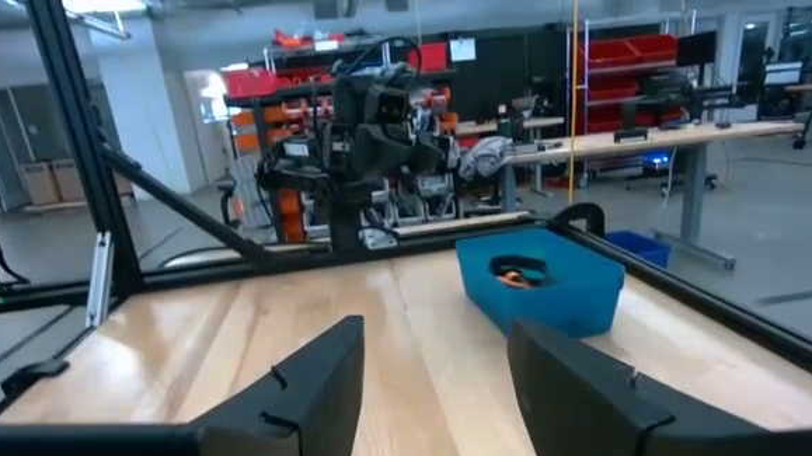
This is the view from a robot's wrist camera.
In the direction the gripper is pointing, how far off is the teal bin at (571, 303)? 29.8 cm.
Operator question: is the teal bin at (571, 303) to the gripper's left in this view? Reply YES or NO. NO.
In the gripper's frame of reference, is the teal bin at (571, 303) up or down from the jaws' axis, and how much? Down: 14.2 cm.
